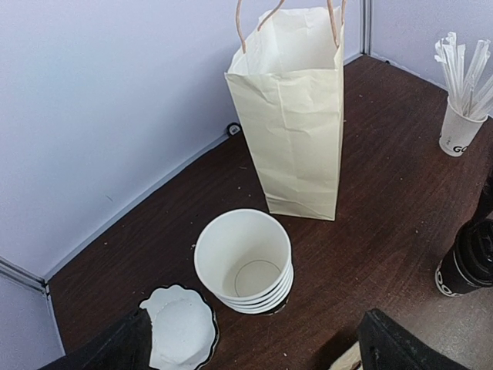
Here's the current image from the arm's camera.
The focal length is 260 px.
Is the bag located at x=285, y=75 to the gripper's left or to its right?
right
wrist view, fingers at the bag located at x=285, y=75, up or down?
up
After a 110 millimeters push forward along its pointing axis, is the end effector still shy of the bag located at x=285, y=75?
Yes.
